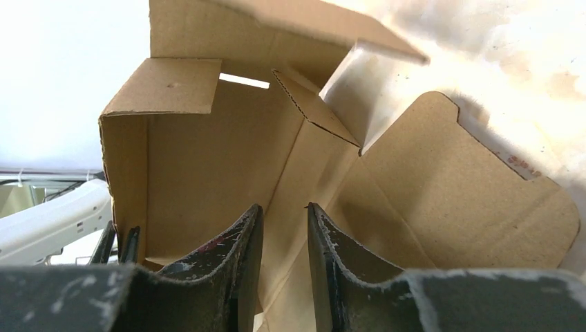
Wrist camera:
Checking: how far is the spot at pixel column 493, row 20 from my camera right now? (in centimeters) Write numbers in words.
Nine centimetres.
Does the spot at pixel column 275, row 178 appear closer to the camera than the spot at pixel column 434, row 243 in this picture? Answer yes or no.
No.
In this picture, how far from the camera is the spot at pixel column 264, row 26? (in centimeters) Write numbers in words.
Thirteen centimetres.
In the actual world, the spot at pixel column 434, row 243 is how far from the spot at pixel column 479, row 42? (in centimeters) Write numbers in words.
Seven centimetres.
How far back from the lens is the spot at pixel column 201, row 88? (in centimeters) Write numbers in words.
Twelve centimetres.
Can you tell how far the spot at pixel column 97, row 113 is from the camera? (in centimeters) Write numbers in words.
Seventy-one centimetres.
